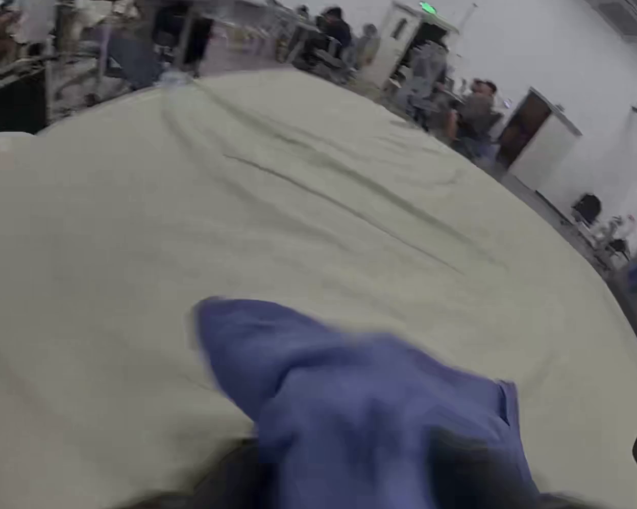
How far into the scene is the spot at (310, 179), counting from the camera? -> 0.393 metres
Quick one: depth of the spot at (353, 138)? -> 0.601 metres
Tell me if the spot at (448, 128) is beyond 2 metres from the camera. -> Yes
Estimate the distance between the camera and the spot at (530, 77). -> 4.642 metres
Which object has the greater depth, the spot at (182, 203) or the spot at (232, 100)? -> The spot at (232, 100)
Report the depth value at the spot at (563, 468). -> 0.180 metres
How far apart, point to point, are the spot at (563, 468) and the spot at (530, 77)? -> 7.592 metres
